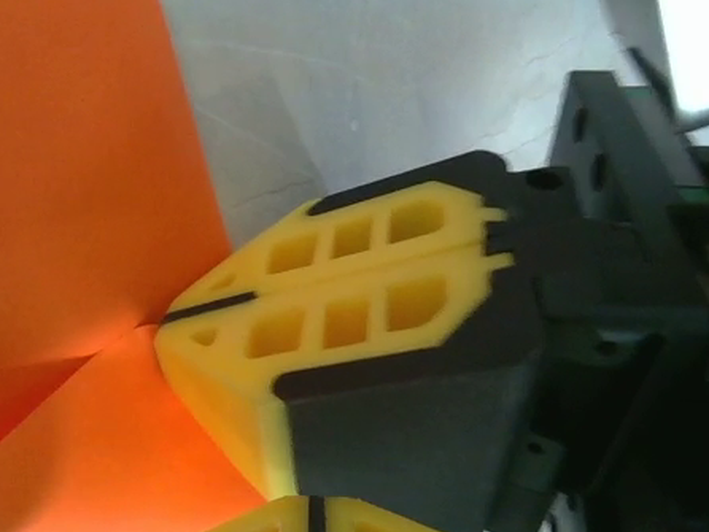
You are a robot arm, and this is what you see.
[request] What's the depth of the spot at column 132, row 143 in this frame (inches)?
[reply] 4.3
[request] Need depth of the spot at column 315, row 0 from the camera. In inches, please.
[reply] 5.3
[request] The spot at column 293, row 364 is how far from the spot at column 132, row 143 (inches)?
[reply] 1.9
